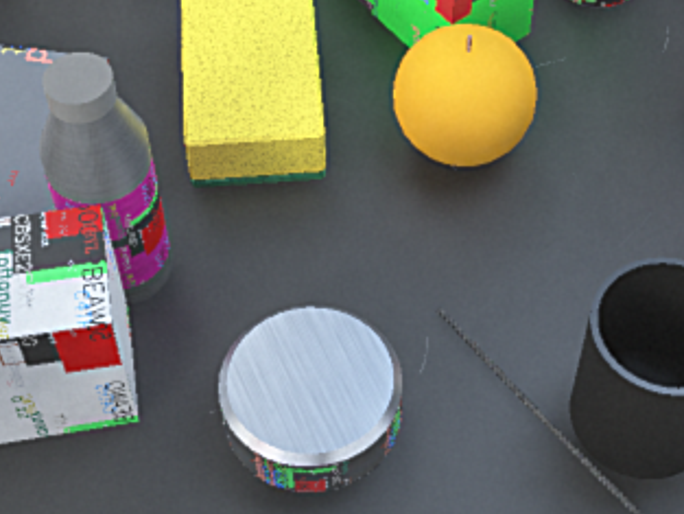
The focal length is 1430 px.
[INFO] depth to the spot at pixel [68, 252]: 63.8 centimetres.
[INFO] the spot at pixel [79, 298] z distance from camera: 62.4 centimetres.
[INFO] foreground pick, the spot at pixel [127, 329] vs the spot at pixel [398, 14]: The spot at pixel [127, 329].
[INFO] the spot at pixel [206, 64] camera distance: 76.9 centimetres.
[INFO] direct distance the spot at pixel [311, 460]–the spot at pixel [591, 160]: 24.7 centimetres.
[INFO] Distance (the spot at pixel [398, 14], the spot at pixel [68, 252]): 27.0 centimetres.
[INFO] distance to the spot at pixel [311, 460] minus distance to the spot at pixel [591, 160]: -13.5 centimetres.
